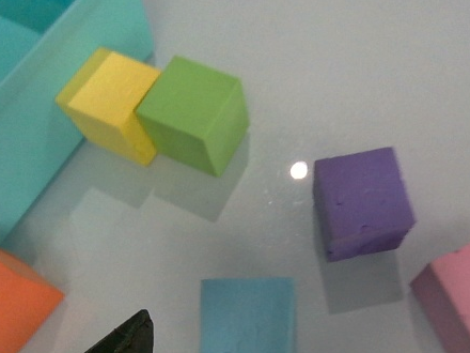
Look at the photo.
1. which way to nudge the arm for the purple foam cube seen at [365, 217], left or right
Right
2. What's the approach-axis offset to the light sky-blue foam cube seen at [247, 313] from the fingertips? No need to be exact.
12 cm
3. Is the light sky-blue foam cube seen at [247, 313] right of the gripper or left of it?
Left
4. Still short of the purple foam cube seen at [365, 217] after the jaws advance 40 cm straight ahead?
No
5. You're trying to reach the orange foam cube seen at [2, 301]. Move left or right?
Left
6. By how much should the gripper move forward to bring its tips level with the orange foam cube seen at [2, 301]? No need to be exact.
14 cm
